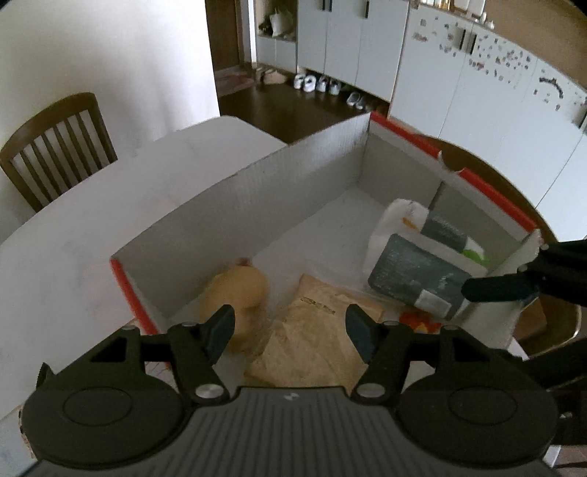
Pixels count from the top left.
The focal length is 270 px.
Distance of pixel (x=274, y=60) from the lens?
2214 mm
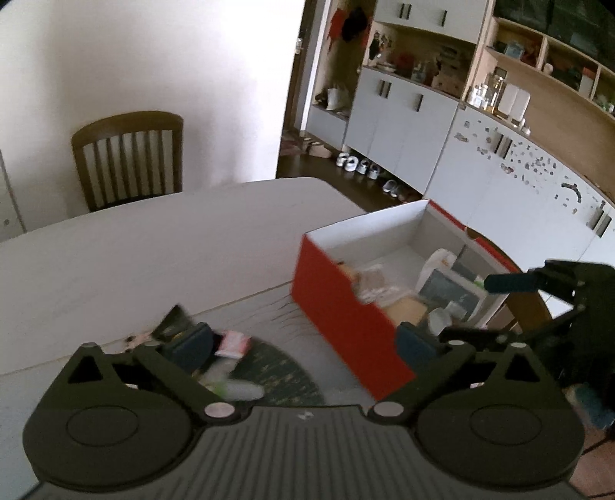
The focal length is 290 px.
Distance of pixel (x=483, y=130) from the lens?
1452 mm
